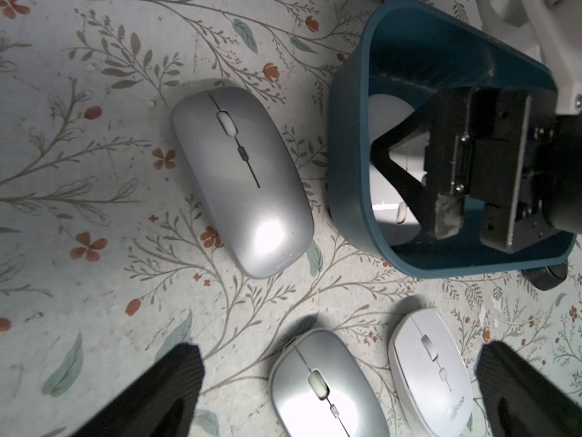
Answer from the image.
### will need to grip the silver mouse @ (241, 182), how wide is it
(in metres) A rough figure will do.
Close to 0.06 m.

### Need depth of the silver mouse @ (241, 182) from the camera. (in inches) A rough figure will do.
Approximately 7 in.

